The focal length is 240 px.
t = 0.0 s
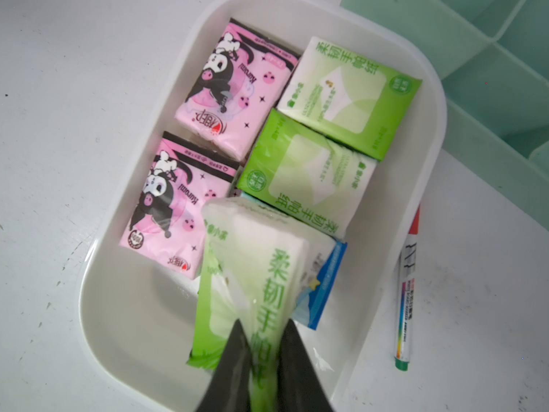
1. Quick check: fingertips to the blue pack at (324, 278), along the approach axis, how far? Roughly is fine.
Approximately 2in.
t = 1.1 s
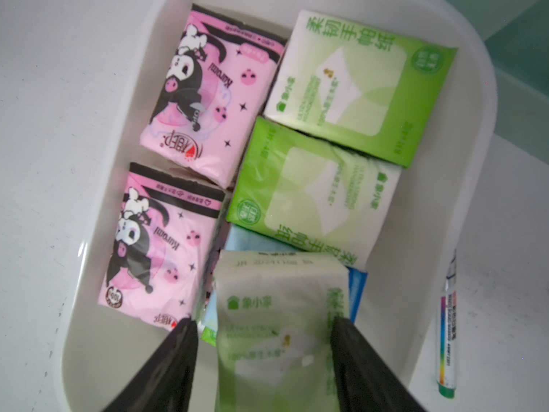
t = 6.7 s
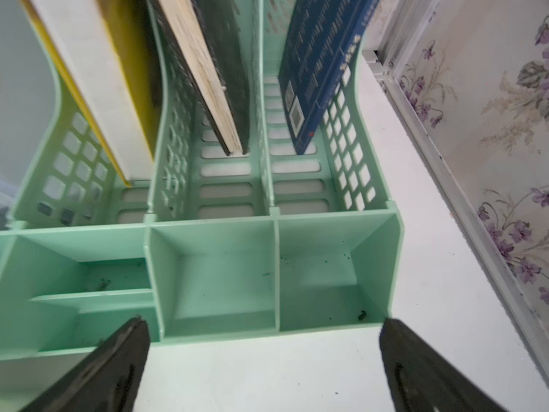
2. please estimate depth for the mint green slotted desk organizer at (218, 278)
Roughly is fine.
Approximately 8in.
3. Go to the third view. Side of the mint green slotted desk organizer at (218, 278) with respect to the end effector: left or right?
Left.
